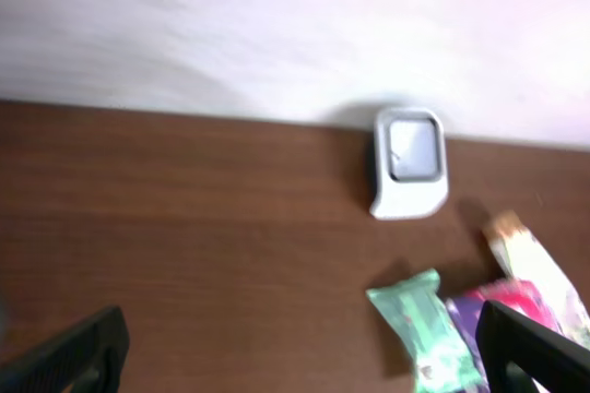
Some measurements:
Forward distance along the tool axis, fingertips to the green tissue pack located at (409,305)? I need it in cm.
Approx. 23.5 cm.
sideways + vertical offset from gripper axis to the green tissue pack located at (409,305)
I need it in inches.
4.6 in to the right, then 8.4 in down.
